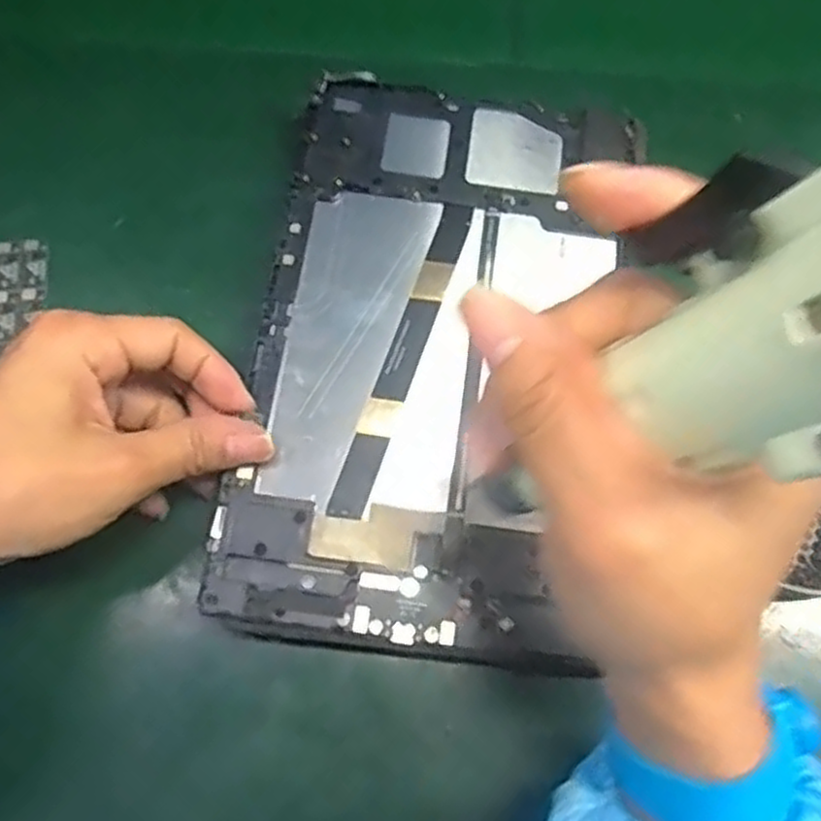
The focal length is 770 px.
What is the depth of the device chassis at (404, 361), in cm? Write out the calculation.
Opposite edges: (457, 100), (392, 656)
Real size ≈ 22.8 cm
Apparent size = √((457 − 392)² + (656 − 100)²) = 560 px
Depth = focal length × real size / apparent size = 770 × 22.8 / 560 = 31.4 cm
